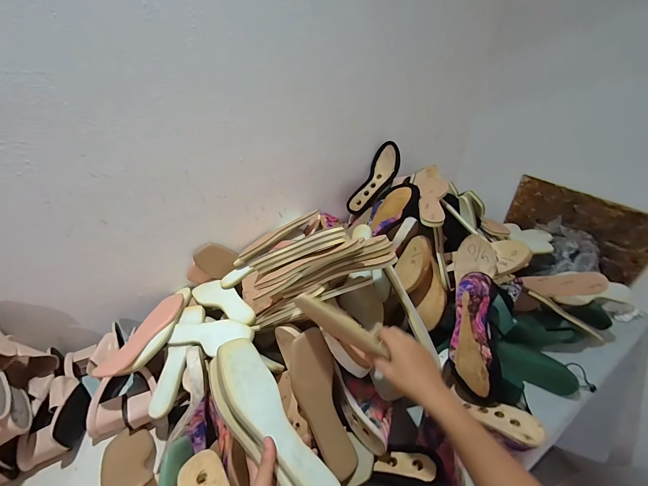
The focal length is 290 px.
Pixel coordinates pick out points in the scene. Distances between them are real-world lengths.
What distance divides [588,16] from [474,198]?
442 mm

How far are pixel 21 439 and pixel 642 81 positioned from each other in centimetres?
124.0

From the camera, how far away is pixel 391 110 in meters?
0.889

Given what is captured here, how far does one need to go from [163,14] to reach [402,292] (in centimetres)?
66.6

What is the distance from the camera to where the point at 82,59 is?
1.556 feet

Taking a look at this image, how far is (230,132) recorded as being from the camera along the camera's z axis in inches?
25.88

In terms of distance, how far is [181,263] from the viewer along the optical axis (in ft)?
2.402

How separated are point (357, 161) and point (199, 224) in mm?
497

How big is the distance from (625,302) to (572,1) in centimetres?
75.4

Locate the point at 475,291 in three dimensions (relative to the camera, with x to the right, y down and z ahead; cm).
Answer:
(28.8, 9.3, 55.1)

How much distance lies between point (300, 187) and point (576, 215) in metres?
0.807

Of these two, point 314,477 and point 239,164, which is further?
point 239,164

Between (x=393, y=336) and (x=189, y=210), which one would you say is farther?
(x=189, y=210)

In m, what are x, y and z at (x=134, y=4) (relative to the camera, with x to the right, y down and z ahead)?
(-0.308, -0.388, 0.470)

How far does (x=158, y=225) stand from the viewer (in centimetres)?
66.3

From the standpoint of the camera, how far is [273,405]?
0.400m

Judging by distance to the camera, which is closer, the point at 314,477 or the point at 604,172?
the point at 314,477

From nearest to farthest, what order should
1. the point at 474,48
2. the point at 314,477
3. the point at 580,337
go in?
the point at 314,477 < the point at 580,337 < the point at 474,48

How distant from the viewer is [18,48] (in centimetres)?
43.0

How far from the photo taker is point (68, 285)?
0.614 metres

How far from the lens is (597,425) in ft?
3.212

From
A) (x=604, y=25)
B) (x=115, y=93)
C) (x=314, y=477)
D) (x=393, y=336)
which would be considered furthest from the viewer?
(x=604, y=25)

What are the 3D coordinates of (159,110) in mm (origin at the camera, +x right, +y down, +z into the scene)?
(-319, -257, 560)
